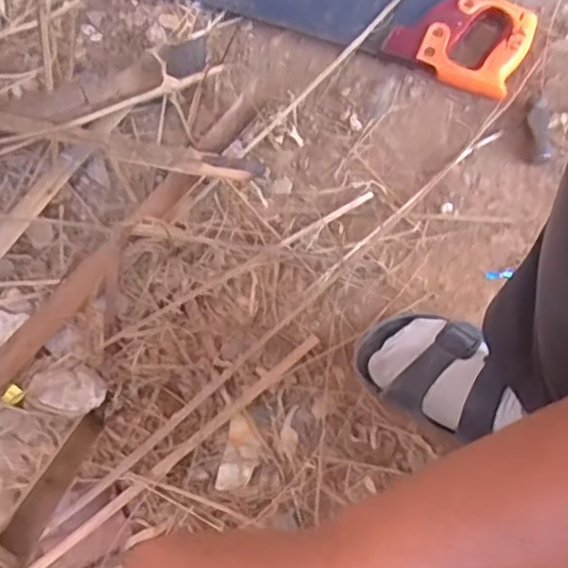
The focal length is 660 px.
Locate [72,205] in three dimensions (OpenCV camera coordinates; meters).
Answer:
(-0.227, -0.085, 0.739)

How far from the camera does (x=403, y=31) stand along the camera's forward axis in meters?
0.797

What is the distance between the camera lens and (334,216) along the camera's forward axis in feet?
2.384

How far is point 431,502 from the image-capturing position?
10.68 inches

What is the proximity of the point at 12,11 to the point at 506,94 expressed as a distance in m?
0.626

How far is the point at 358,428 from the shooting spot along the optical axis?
2.174 ft

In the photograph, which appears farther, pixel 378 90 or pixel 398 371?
pixel 378 90

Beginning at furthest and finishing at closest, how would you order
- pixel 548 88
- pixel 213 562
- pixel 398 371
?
pixel 548 88 > pixel 398 371 > pixel 213 562

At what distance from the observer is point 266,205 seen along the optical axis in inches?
28.99

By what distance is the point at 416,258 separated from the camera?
71.9cm

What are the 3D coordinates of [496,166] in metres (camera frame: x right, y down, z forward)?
(0.240, -0.133, 0.739)

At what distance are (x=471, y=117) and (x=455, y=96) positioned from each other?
0.103ft

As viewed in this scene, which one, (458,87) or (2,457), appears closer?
(2,457)

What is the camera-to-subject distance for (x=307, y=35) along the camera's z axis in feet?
2.633

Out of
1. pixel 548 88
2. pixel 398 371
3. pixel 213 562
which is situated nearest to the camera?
pixel 213 562

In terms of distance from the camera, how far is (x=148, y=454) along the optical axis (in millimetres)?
644

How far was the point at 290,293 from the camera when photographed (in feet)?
2.282

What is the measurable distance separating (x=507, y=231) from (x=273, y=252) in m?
0.257

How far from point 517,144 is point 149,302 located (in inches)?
17.54

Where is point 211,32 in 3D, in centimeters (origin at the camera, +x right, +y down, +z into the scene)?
(-8.6, -30.1, 81.7)

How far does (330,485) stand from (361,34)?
1.713 ft

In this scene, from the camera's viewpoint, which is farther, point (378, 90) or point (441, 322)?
point (378, 90)

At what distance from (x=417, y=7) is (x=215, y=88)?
0.884 ft
